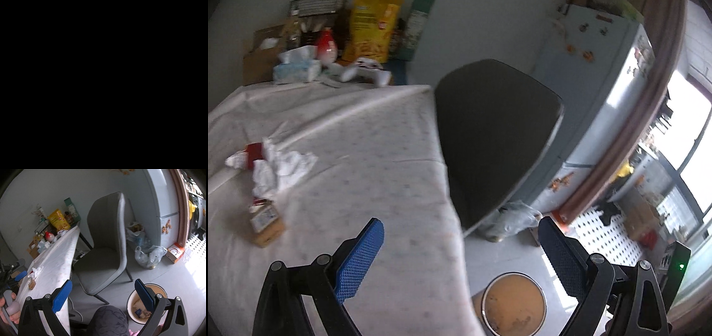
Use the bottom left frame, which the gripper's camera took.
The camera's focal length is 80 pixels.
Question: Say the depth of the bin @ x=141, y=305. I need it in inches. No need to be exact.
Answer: 19 in.

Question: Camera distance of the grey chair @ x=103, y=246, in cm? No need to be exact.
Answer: 76 cm.

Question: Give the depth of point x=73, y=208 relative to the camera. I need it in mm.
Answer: 780 mm.

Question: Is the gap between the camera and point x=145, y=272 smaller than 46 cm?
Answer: No.

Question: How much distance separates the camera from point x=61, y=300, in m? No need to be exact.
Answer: 0.07 m.

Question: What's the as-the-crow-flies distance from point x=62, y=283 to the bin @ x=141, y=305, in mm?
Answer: 567 mm.

